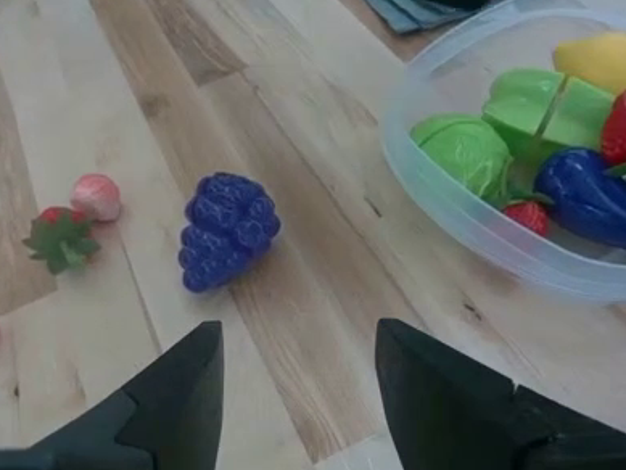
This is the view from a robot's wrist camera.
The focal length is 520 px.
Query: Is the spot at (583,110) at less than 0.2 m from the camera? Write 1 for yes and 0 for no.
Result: 0
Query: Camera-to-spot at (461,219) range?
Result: It's 0.24 m away.
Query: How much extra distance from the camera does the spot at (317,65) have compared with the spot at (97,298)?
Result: By about 0.10 m.
